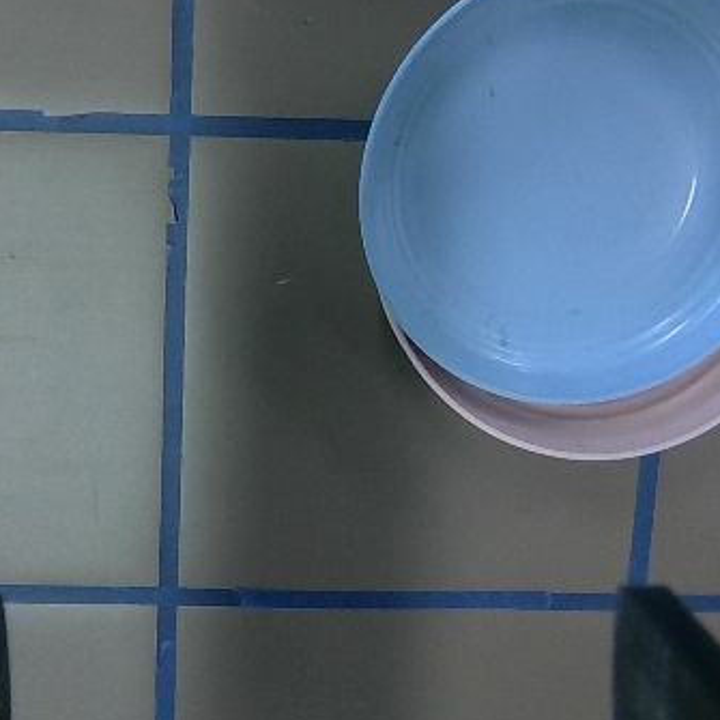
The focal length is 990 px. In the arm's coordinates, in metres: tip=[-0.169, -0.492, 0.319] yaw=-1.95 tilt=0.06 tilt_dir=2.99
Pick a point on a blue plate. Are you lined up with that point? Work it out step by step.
Blue plate: at (592, 170)
Going straight down, the gripper lands at: (243, 261)
Error right in the image ≈ 0.167 m
Error up in the image ≈ 0.044 m
Image right, in the arm's axes = (cos(yaw), sin(yaw)) = (cos(-1.95), sin(-1.95)) = (-0.370, -0.929)
Image up, in the arm's axes = (-sin(yaw), cos(yaw)) = (0.929, -0.370)
Move = error right × image right + error up × image up = 0.167 × (-0.370, -0.929) + 0.044 × (0.929, -0.370) = (-0.021, -0.171) m
Goal = tip + move = (-0.169, -0.492) + (-0.021, -0.171) = (-0.190, -0.663) m
Length of the move = √((-0.021)² + (-0.171)²) = 0.172 m
Lined up (within 0.02 m)? 0.172 ≥ 0.02, so no
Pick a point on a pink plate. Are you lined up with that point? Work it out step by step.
Pink plate: at (639, 424)
Going straight down, the gripper lands at: (243, 261)
Error right in the image ≈ 0.189 m
Error up in the image ≈ -0.078 m
Image right, in the arm's axes = (cos(yaw), sin(yaw)) = (cos(-1.95), sin(-1.95)) = (-0.370, -0.929)
Image up, in the arm's axes = (-sin(yaw), cos(yaw)) = (0.929, -0.370)
Move = error right × image right + error up × image up = 0.189 × (-0.370, -0.929) + (-0.078) × (0.929, -0.370) = (-0.142, -0.147) m
Goal = tip + move = (-0.169, -0.492) + (-0.142, -0.147) = (-0.311, -0.639) m
Length of the move = √((-0.142)² + (-0.147)²) = 0.204 m
Lined up (within 0.02 m)? 0.204 ≥ 0.02, so no
